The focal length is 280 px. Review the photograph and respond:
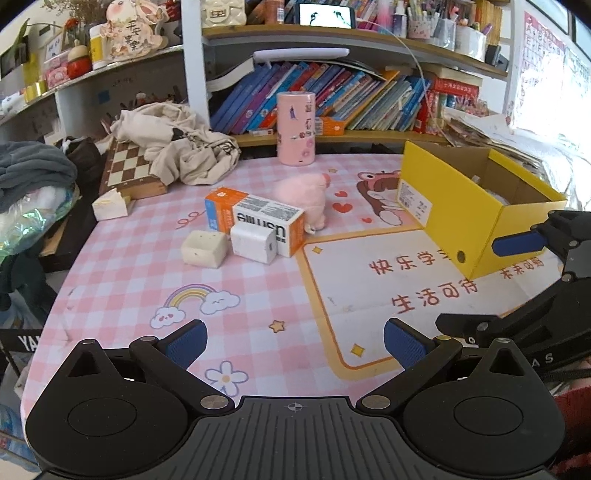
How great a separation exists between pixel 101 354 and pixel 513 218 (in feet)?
1.294

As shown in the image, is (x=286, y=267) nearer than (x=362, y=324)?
No

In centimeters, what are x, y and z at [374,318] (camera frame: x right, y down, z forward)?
(8.3, 6.9, 28.3)

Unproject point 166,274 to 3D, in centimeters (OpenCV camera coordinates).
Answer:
(-17.1, 2.5, 33.5)

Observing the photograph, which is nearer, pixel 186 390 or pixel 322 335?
pixel 186 390

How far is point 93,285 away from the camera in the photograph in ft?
1.029

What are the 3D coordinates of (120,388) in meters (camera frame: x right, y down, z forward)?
(-0.048, 0.036, 0.057)

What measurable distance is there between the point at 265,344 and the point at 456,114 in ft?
2.886

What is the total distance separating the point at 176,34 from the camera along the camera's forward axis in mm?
458

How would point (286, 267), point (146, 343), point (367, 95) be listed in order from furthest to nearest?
1. point (367, 95)
2. point (286, 267)
3. point (146, 343)

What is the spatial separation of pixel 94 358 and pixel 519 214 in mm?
410

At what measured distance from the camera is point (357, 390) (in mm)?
222

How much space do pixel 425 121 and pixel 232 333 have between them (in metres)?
0.834

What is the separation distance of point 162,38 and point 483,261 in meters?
0.736

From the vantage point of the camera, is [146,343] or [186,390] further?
[146,343]

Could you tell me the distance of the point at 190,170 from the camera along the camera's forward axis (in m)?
0.518

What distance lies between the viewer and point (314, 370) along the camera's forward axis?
0.786 ft

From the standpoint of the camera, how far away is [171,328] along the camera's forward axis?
10.65 inches

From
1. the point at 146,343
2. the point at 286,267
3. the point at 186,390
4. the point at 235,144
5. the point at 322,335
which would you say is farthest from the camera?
the point at 235,144

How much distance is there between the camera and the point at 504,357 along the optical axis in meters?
0.071

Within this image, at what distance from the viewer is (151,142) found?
466mm

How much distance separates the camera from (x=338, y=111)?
68.5 cm

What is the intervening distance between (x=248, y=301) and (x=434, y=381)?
253 mm
